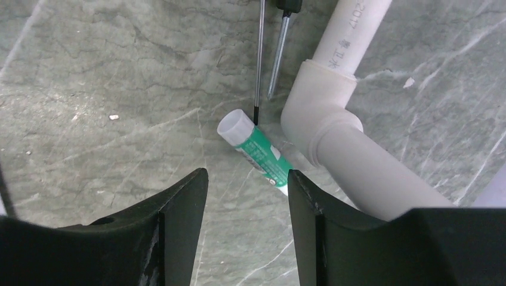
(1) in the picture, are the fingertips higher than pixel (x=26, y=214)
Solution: yes
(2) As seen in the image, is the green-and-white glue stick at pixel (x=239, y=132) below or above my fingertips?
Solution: above
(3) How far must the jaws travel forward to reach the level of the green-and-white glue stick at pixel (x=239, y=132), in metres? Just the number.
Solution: 0.019
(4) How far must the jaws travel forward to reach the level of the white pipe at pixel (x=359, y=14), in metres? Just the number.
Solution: 0.051
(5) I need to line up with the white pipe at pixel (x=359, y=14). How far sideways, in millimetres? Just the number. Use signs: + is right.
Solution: 57
